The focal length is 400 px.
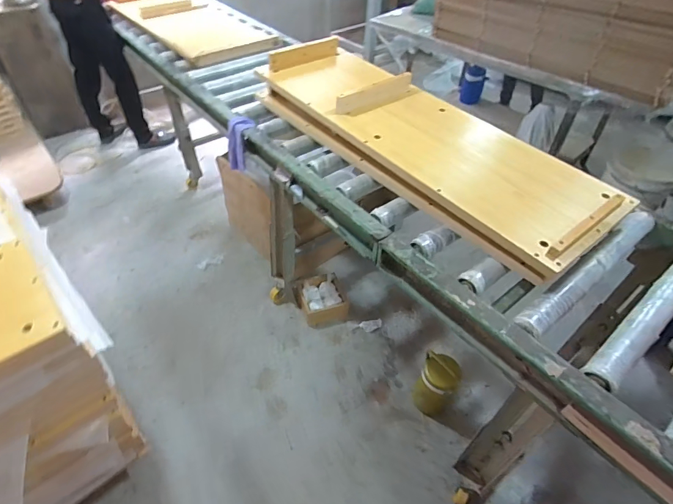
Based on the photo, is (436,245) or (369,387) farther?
(369,387)

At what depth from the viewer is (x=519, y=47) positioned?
1.753 meters

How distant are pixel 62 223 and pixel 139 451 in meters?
1.432

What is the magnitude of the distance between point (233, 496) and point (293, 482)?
0.638 ft

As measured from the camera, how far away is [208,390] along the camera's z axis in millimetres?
1452

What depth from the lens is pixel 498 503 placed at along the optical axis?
4.085ft

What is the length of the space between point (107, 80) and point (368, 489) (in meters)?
2.510

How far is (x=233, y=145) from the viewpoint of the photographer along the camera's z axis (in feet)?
4.701

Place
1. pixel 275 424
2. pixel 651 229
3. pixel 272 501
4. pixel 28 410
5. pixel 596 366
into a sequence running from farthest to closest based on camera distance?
pixel 275 424 > pixel 272 501 > pixel 651 229 > pixel 28 410 > pixel 596 366

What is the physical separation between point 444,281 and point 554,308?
22.8 centimetres

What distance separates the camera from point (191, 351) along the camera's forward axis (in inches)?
62.25

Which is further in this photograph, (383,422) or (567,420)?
(383,422)

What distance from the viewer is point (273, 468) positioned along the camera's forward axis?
129.3 centimetres

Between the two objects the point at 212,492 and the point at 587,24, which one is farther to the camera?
the point at 587,24

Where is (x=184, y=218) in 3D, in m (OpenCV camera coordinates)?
(-0.836, -0.185, 2.126)

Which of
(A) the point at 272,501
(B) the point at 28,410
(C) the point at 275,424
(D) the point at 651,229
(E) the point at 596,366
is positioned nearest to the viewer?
(E) the point at 596,366

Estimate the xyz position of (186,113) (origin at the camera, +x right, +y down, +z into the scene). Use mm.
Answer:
(-775, -714, 2003)

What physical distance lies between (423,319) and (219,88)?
128.4cm

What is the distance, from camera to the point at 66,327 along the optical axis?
2.884 ft

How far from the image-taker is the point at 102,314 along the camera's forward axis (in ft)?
5.431

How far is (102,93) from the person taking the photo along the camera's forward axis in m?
2.372

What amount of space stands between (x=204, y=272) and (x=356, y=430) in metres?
0.993

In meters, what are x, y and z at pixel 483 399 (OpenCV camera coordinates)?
(0.531, 0.536, 1.471)
